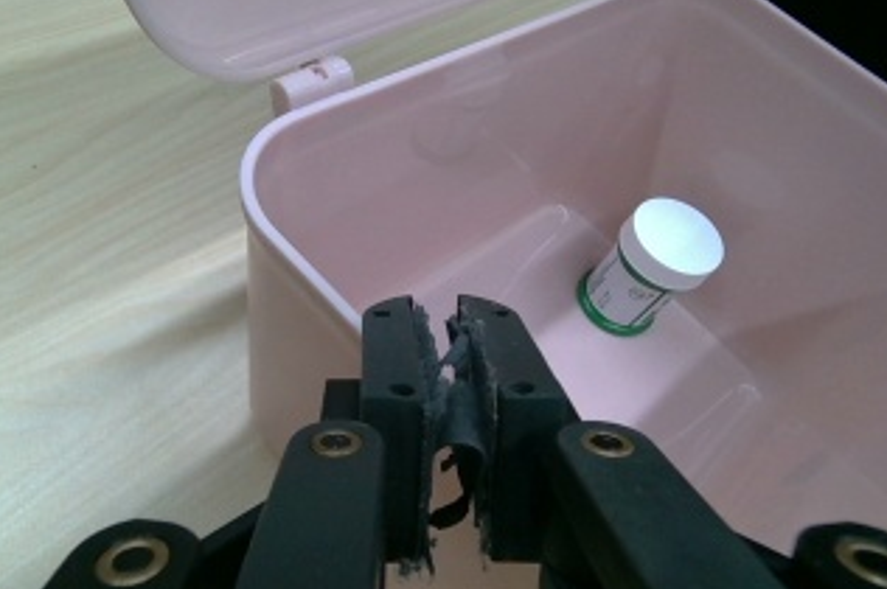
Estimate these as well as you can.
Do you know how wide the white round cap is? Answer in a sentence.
The real-world width of the white round cap is close to 3.7cm.
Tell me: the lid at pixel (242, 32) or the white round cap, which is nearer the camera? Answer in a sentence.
Between the lid at pixel (242, 32) and the white round cap, the one that comes first in depth is the lid.
